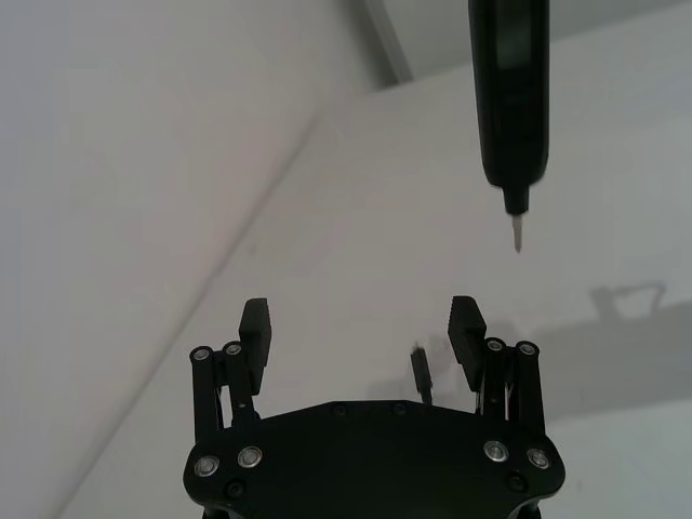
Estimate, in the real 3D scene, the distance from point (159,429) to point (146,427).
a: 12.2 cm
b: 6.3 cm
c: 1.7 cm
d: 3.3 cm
c

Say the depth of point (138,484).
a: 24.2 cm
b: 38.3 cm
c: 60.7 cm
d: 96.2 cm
b

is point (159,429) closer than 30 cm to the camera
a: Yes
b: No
b

